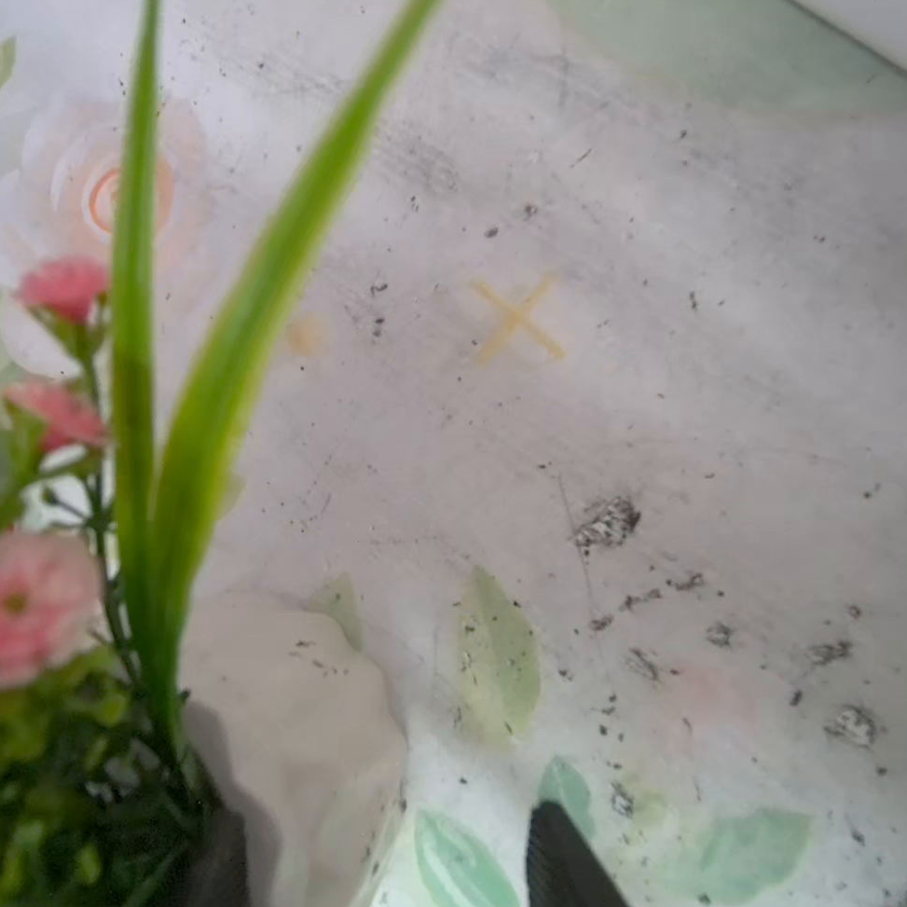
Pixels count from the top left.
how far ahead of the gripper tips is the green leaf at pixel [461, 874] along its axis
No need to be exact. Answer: Along the gripper's pointing direction, the green leaf at pixel [461, 874] lies ahead of the fingertips by 0.04 metres.
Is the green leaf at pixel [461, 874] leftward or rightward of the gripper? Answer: The side of the gripper that the green leaf at pixel [461, 874] is on is the right.
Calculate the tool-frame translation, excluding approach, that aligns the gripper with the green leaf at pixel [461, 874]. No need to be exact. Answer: The in-plane displacement from the gripper axis to the green leaf at pixel [461, 874] amounts to 0.02 metres right and 0.07 metres down.
